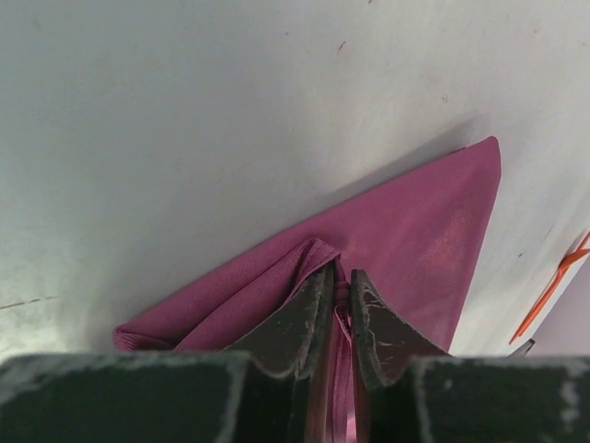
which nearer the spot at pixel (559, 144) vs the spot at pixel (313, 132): spot at pixel (313, 132)
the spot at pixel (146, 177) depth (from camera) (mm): 99
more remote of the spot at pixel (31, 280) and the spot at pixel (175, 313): spot at pixel (175, 313)
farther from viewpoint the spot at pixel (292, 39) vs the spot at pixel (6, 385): spot at pixel (292, 39)
